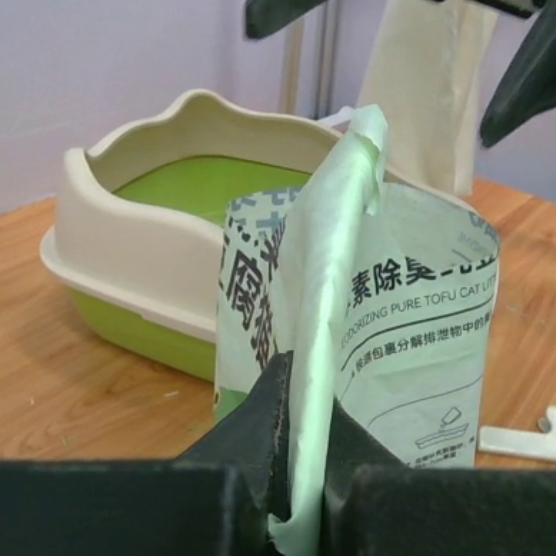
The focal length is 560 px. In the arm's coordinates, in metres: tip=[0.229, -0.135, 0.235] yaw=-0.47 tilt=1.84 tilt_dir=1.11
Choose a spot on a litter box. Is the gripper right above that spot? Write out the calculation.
Litter box: at (135, 239)
Where the gripper would land: (297, 371)
Error right in the picture ≈ -0.115 m
Error up in the picture ≈ 0.228 m
Picture right, in the arm's axes = (cos(yaw), sin(yaw)) = (cos(-0.47), sin(-0.47)) = (0.892, -0.453)
Picture up, in the arm's axes = (-sin(yaw), cos(yaw)) = (0.453, 0.892)
Move = error right * picture right + error up * picture up = -0.115 * (0.892, -0.453) + 0.228 * (0.453, 0.892) = (0.001, 0.255) m
New position = tip + move = (0.229, -0.135) + (0.001, 0.255) = (0.230, 0.120) m
Length of the move = sqrt(0.001^2 + 0.255^2) = 0.255 m
Lined up (within 0.02 m)? 0.255 >= 0.02, so no
